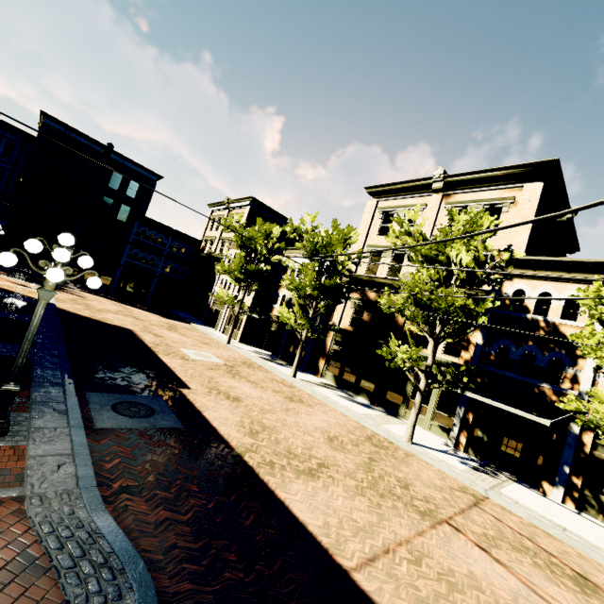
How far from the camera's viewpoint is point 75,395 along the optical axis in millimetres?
7496

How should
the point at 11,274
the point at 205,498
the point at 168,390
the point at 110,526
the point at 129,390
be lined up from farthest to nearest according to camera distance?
1. the point at 11,274
2. the point at 168,390
3. the point at 129,390
4. the point at 205,498
5. the point at 110,526

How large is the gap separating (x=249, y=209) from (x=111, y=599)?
3354 cm

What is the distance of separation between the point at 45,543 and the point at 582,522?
1492 centimetres

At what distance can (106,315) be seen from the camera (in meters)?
20.2

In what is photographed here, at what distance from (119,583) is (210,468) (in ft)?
9.96

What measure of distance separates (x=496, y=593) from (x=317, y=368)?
55.8ft

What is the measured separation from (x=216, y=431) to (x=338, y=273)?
471 inches

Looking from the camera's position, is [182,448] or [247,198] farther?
[247,198]

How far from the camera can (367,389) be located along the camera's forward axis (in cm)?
1945

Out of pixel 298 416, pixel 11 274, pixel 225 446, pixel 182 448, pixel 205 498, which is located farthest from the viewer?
pixel 11 274

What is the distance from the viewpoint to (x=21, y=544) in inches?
141

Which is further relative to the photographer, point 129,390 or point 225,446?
point 129,390

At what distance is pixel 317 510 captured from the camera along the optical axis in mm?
6328

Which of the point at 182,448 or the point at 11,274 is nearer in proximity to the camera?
the point at 182,448

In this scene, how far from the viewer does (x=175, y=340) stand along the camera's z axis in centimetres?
1953

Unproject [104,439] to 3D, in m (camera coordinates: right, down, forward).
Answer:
(-4.17, 2.90, 6.37)

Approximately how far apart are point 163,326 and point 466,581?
75.7 feet

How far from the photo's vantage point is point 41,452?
5156 millimetres

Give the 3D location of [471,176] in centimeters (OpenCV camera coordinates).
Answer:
(1004, -746, 1789)

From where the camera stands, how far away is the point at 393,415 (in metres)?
17.4

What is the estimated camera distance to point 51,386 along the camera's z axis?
761 cm

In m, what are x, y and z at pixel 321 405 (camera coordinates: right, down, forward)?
(0.97, 5.16, 15.08)
